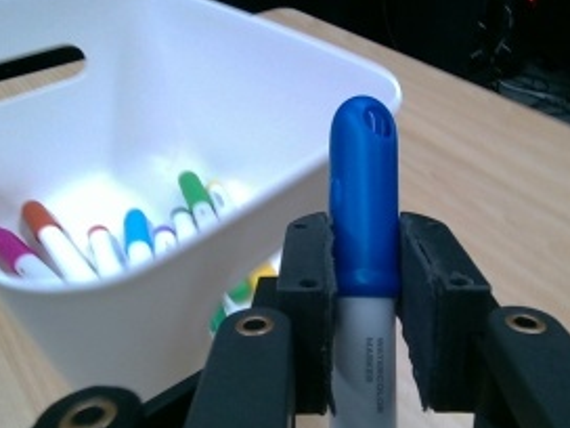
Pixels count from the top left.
What's the distance from my viewpoint to the spot at pixel x=256, y=152, in cm? Digits only.
33.2

I'm wondering how far the spot at pixel x=55, y=175 is from the spot at pixel x=84, y=374. Answer in cm. Digits only.
24.8

What's the z-distance of the spot at pixel x=126, y=280 from the camera, in cm? Digits only.
12.4

Kindly provide the distance between the spot at pixel x=294, y=124 and the spot at pixel x=114, y=301. Answer in cm. Digits only.
18.6

Which one is more distant from the lens: the spot at pixel x=84, y=374 or the spot at pixel x=451, y=353?
spot at pixel x=84, y=374

What's the camera's distance to the spot at pixel x=294, y=124, in cm? Digits only.
28.8

Tell me the distance from the viewpoint to the spot at pixel x=55, y=175. Answer in cm. Digits only.
36.3

How far into the scene is the spot at pixel x=114, y=301, counting from the camera, in cm? Digits only.
12.8

